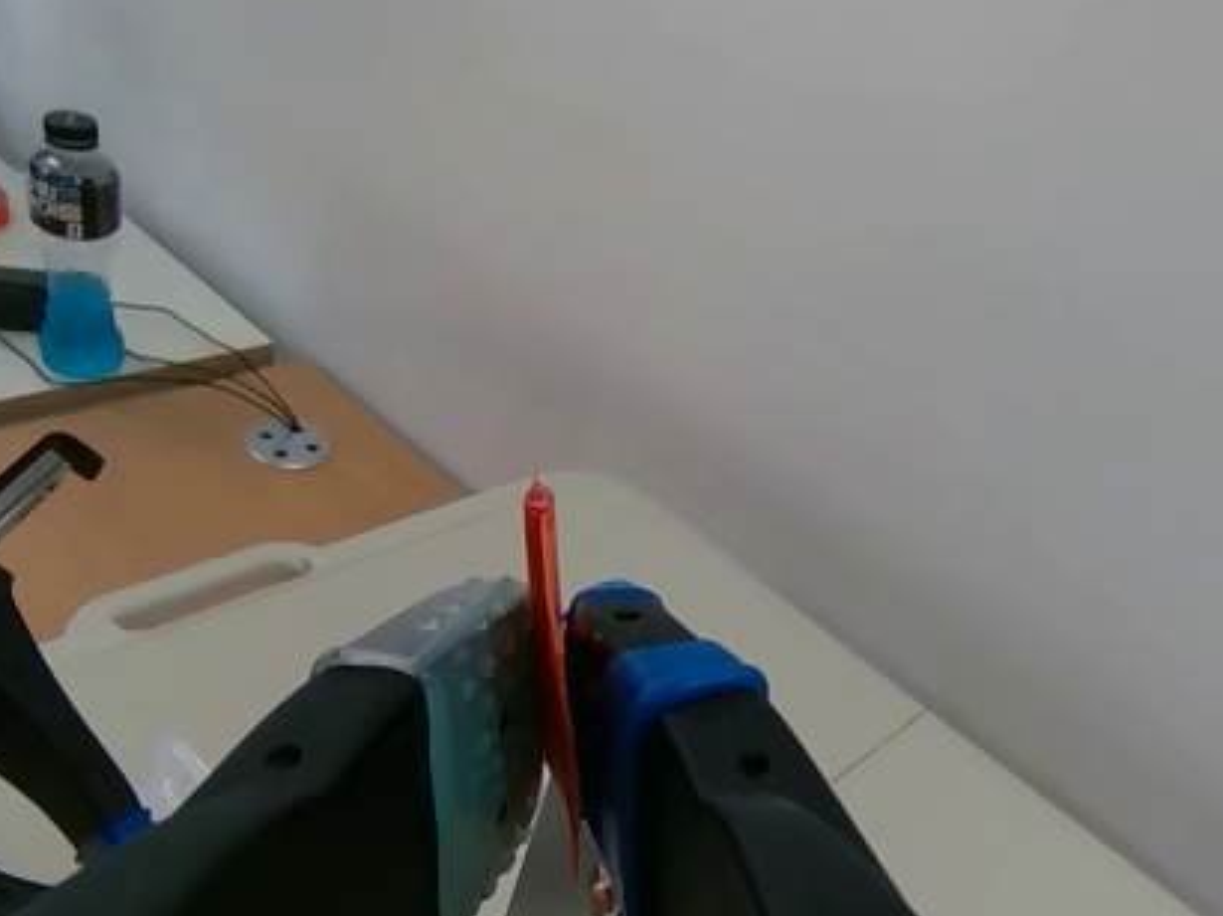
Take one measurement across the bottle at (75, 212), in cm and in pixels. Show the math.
Real size ≈ 22.7 cm
Endpoints: (73, 111), (79, 379)
Size in pixels = √((79 - 73)² + (379 - 111)²) = 268 px
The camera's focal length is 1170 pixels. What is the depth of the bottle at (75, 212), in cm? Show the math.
Depth = focal length × real size / size in pixels = 1170 × 22.7 / 268 = 99.1 cm
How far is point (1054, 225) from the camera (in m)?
0.648
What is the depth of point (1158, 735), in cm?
71.5
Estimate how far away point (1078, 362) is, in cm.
66.7
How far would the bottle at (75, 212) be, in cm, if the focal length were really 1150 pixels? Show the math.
Depth = focal length × real size / size in pixels = 1150 × 22.7 / 268 = 97.4 cm
